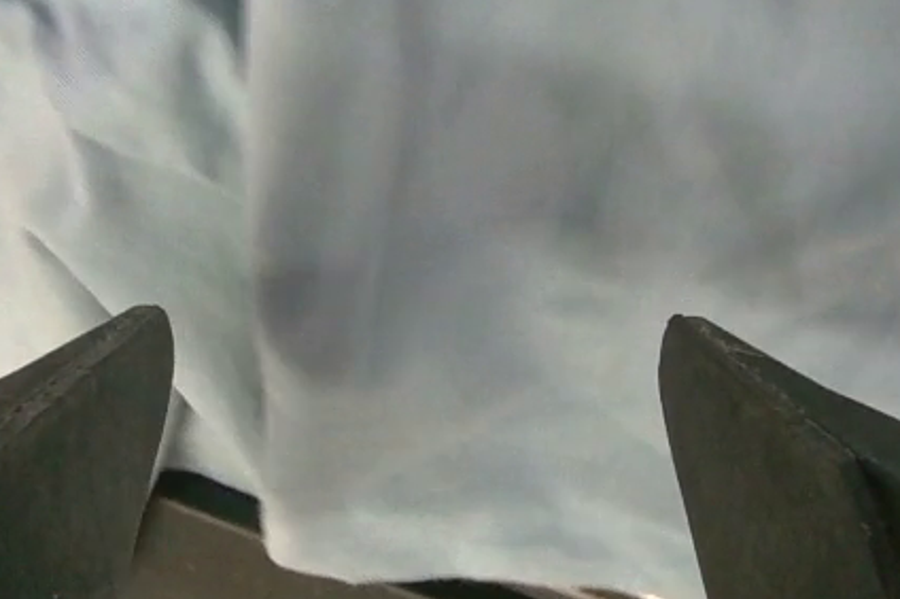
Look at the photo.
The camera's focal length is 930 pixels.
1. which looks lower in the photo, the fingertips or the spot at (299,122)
In the photo, the fingertips appear lower than the spot at (299,122).
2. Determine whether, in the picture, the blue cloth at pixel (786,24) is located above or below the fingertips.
The blue cloth at pixel (786,24) appears above the fingertips in the picture.
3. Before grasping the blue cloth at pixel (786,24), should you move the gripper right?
yes
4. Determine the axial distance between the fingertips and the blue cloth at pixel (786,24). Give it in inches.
1.4 inches more.
